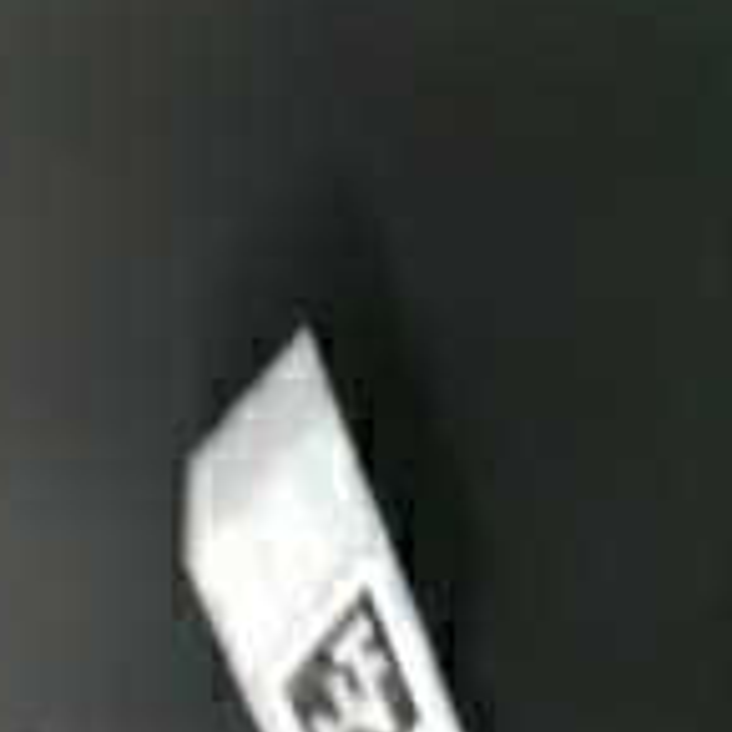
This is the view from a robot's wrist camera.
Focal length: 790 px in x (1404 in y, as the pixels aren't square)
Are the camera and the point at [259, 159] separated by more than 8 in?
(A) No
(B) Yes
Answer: (A)
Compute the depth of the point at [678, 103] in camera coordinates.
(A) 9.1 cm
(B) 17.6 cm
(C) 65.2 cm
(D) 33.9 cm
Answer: (B)
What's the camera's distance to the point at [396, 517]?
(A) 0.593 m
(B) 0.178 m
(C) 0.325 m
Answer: (B)
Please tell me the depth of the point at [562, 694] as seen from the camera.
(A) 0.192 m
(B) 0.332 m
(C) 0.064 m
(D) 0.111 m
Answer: (A)
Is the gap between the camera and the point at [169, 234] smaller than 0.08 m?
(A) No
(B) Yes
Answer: (A)
